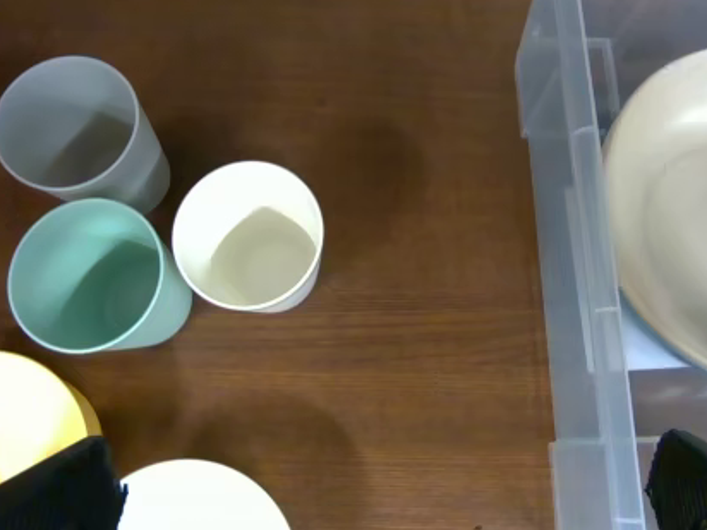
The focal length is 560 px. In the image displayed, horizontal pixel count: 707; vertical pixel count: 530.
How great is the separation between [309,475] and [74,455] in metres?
0.271

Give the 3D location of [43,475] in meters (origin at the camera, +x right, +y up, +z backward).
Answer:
(-0.043, -0.029, -0.080)

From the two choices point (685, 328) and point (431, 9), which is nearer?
point (685, 328)

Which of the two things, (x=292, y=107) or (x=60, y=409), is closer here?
(x=60, y=409)

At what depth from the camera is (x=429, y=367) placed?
351mm

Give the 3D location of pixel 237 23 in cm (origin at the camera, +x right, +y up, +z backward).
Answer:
(-8.4, 17.7, -41.4)

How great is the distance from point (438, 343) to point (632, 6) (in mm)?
256

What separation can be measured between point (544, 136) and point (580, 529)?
0.229 metres

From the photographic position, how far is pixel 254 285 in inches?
14.32

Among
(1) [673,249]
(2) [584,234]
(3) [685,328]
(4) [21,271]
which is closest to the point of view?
(2) [584,234]

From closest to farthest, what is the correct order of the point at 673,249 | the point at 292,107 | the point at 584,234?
the point at 584,234 → the point at 673,249 → the point at 292,107

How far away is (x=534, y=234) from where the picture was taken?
14.57 inches

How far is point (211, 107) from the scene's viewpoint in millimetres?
398

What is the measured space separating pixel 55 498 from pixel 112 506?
18 mm

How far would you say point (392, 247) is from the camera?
0.370 metres

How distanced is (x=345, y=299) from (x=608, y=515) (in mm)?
200

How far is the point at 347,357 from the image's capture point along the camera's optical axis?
0.354 meters

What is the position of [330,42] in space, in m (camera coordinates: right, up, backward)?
(-0.016, 0.163, -0.408)

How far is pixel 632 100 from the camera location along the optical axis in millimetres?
343

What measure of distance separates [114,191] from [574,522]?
0.315 meters

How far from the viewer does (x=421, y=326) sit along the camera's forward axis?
357mm

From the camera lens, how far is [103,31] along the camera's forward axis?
1.362ft
